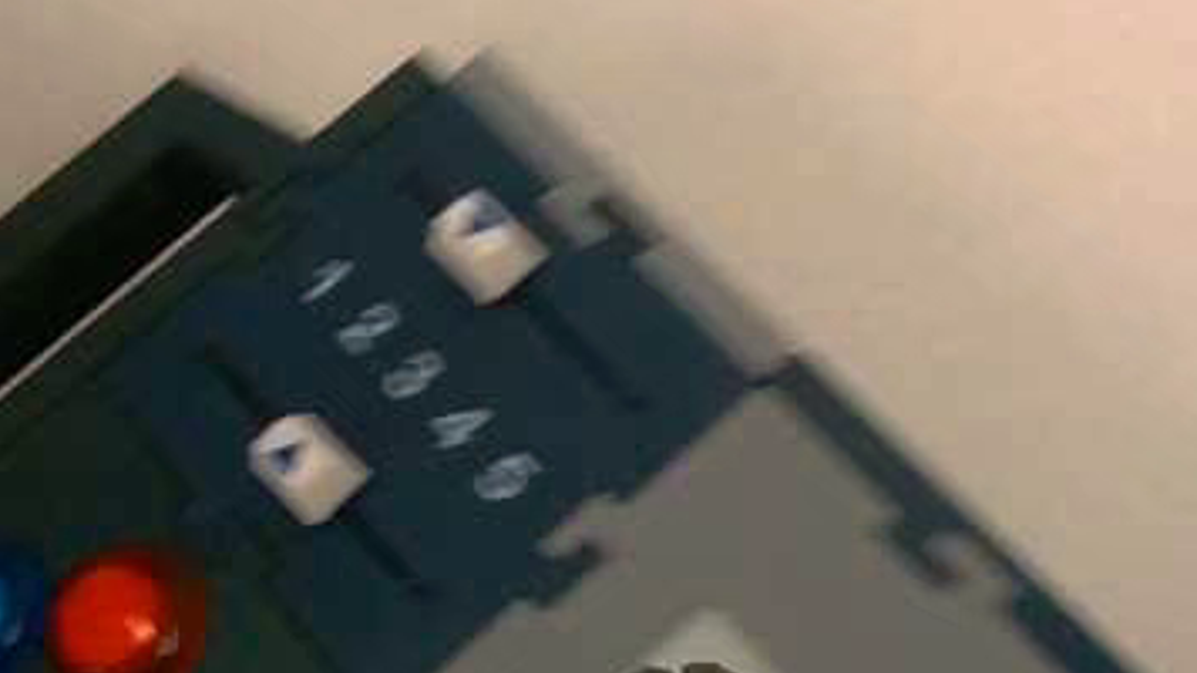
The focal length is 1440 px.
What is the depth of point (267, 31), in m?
0.428
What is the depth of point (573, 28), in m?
0.412
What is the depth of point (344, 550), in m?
0.280
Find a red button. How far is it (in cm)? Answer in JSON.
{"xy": [129, 604], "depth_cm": 27.3}
